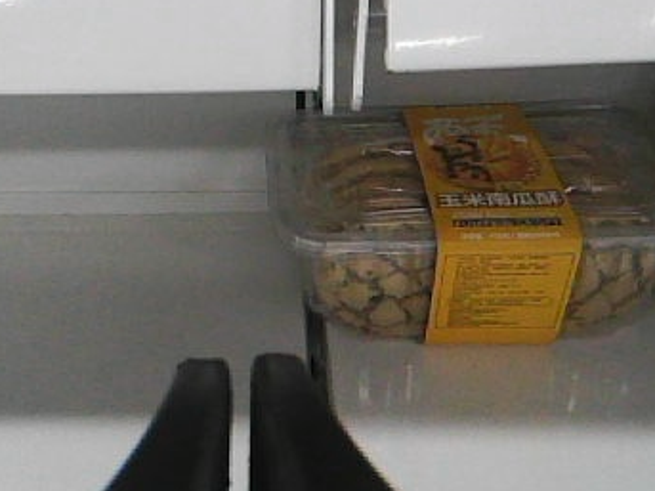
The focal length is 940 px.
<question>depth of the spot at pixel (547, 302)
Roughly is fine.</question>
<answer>53 centimeters</answer>
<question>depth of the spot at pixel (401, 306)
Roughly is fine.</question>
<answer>54 centimeters</answer>
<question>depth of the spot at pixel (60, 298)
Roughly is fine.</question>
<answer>59 centimeters</answer>
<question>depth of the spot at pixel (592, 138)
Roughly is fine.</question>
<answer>58 centimeters</answer>
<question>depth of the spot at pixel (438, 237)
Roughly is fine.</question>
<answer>49 centimeters</answer>
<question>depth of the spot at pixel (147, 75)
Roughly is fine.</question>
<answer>23 centimeters</answer>
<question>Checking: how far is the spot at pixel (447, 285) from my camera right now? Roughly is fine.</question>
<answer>51 centimeters</answer>
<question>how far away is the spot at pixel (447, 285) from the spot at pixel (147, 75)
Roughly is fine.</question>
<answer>31 centimeters</answer>
